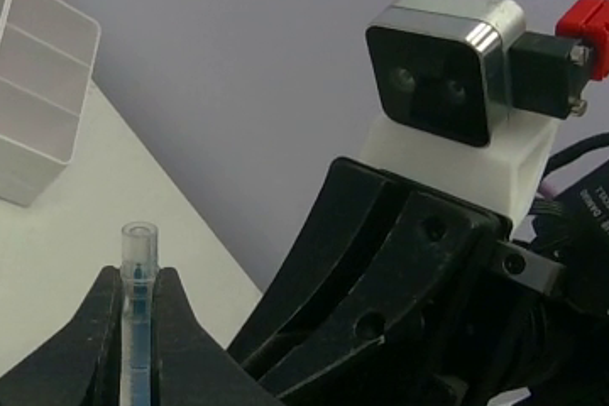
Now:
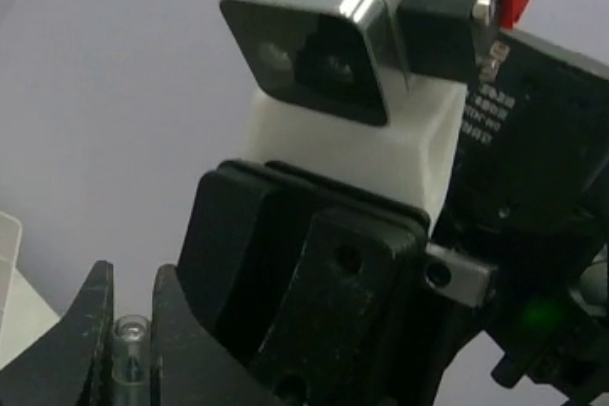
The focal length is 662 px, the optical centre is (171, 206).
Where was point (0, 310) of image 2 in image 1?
[76, 116]
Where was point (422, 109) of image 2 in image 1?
moved
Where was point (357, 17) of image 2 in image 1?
moved
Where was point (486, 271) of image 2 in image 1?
moved
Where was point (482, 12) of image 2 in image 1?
moved
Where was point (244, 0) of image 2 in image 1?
moved
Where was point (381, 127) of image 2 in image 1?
moved
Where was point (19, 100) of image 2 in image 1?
out of view
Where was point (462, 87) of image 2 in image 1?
moved
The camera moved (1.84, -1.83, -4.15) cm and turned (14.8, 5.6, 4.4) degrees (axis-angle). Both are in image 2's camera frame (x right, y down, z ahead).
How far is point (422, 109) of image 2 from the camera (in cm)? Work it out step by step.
Same point in image 1: it moved, so can't triangulate
Estimated depth ≈ 16.6 cm
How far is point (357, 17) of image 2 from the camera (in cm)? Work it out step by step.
Same point in image 1: it moved, so can't triangulate
Estimated depth ≈ 14.3 cm
